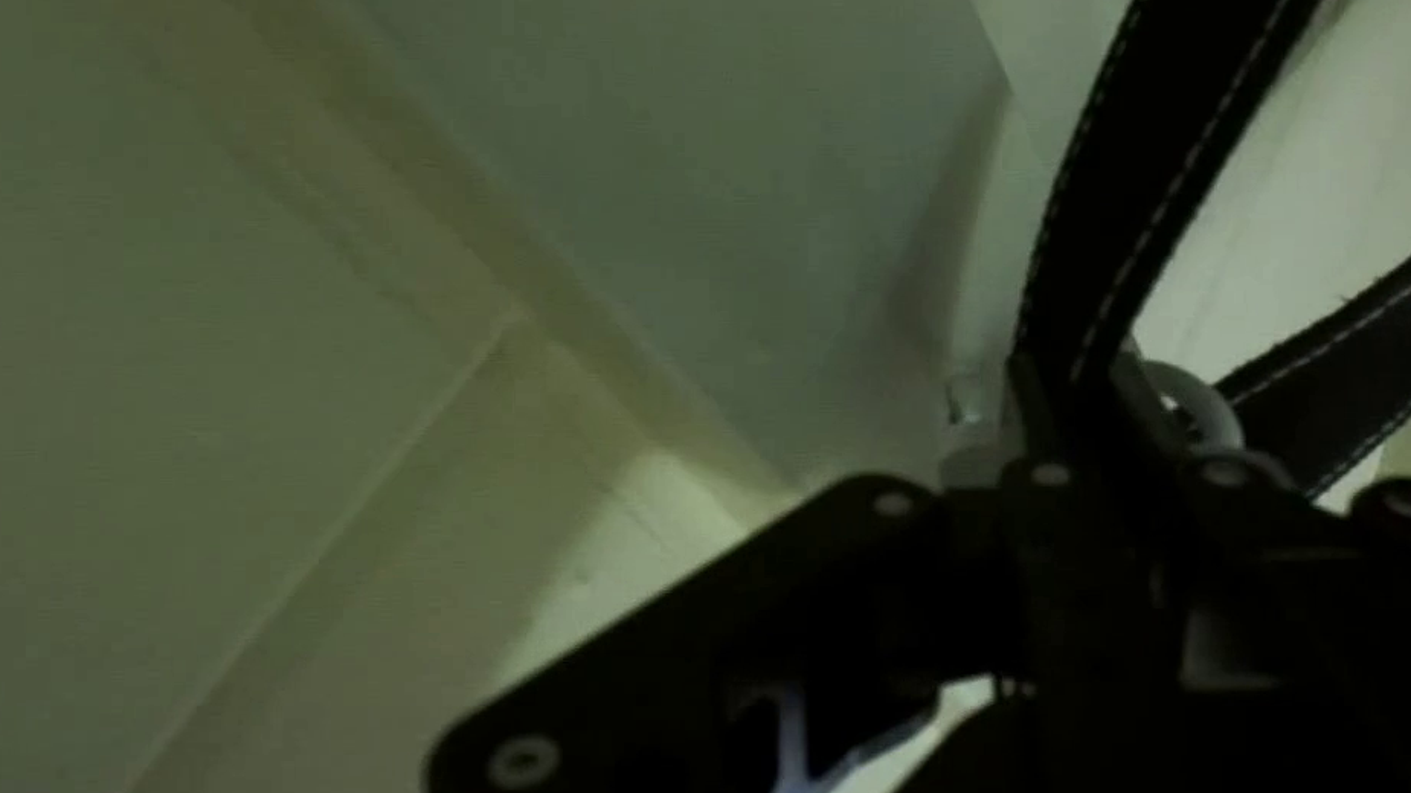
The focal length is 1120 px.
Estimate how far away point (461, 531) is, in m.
0.157
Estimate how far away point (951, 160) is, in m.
0.198
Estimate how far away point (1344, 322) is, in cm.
20.9
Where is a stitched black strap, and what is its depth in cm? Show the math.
Pixel: (1157, 102)
Edges: (1131, 6), (1268, 83)
Size in pixels = sqrt((1268 - 1131)^2 + (83 - 6)^2) = 157 px
True size ≈ 2.1 cm
Distance = focal length * true size / size in pixels = 1120 * 2.1 / 157 = 15.0 cm
